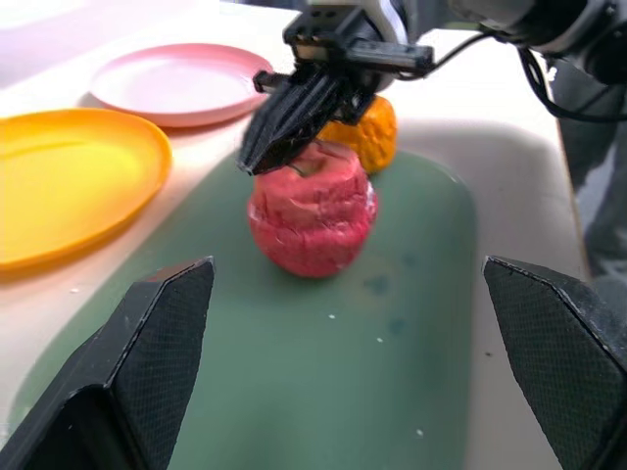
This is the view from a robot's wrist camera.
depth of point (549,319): 7.5 centimeters
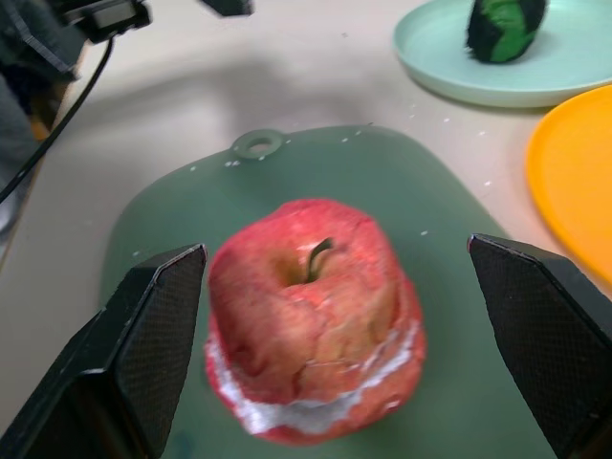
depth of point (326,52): 36.5 centimeters
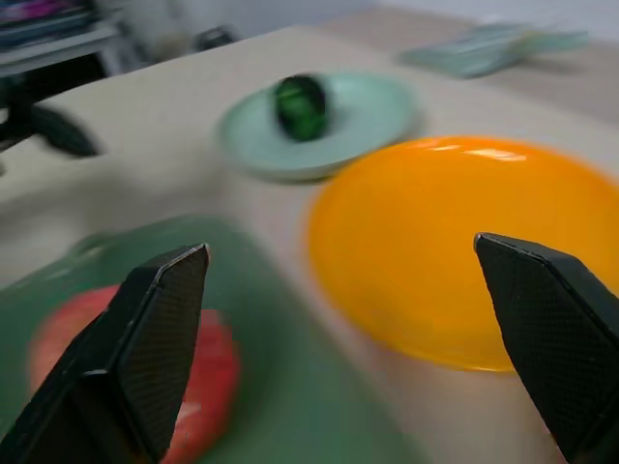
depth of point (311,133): 36.8 centimeters
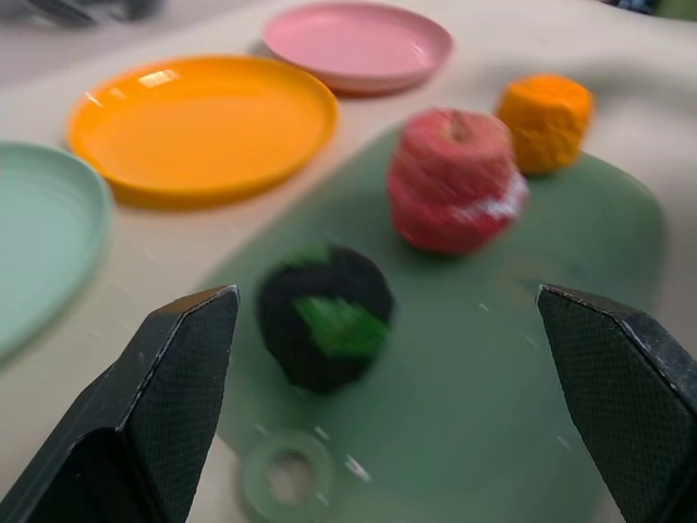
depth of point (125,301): 22.1 centimeters
